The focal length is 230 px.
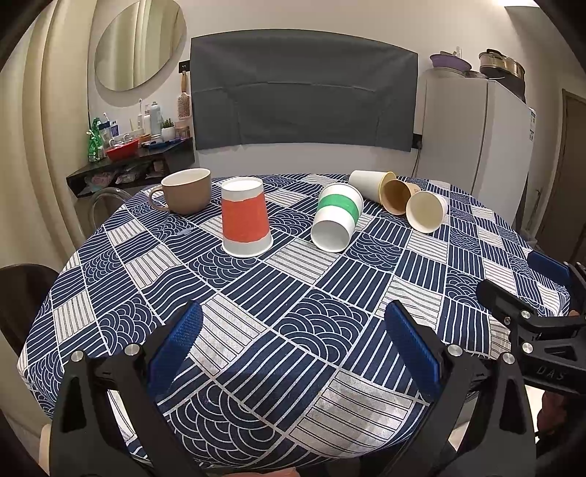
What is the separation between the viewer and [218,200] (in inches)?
17.88

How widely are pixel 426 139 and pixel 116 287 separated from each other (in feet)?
4.649

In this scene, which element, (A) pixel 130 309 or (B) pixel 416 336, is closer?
(B) pixel 416 336

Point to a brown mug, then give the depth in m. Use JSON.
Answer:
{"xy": [184, 190], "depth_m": 0.357}

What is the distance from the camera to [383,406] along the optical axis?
0.133m

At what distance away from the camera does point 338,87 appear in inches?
35.27

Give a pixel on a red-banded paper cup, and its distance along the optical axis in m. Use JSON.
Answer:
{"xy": [245, 220], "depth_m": 0.275}

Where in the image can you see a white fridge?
[476, 139]

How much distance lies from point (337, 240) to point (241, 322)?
0.161 meters

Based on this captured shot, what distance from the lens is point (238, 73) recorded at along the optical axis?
82.1 centimetres

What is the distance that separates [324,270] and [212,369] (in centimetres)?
17.4

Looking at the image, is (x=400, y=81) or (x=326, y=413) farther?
(x=400, y=81)

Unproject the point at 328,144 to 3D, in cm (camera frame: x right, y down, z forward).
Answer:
(18.1, -47.2, 105.1)

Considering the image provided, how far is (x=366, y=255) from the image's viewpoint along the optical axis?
0.304 metres

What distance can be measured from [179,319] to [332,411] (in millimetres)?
134

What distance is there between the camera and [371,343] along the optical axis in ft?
0.617

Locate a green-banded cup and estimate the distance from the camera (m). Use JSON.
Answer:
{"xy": [336, 220], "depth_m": 0.279}

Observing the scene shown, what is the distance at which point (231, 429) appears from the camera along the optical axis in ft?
0.386

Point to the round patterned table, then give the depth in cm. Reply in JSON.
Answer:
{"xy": [293, 294], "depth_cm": 24.3}

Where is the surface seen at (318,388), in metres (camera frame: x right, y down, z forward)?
(0.021, 0.120, 0.152)

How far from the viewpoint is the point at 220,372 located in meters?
0.160

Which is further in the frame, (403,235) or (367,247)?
(403,235)

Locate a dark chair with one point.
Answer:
(22, 294)
